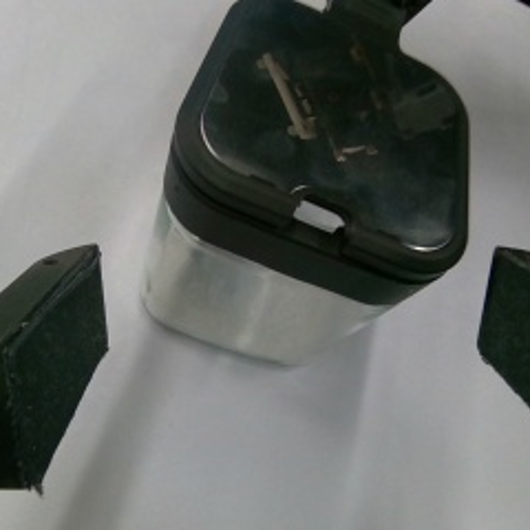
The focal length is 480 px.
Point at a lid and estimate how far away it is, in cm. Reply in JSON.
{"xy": [321, 122], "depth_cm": 11.8}
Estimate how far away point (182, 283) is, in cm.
14.1
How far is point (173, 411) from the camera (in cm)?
16.2
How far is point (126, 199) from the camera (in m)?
0.193
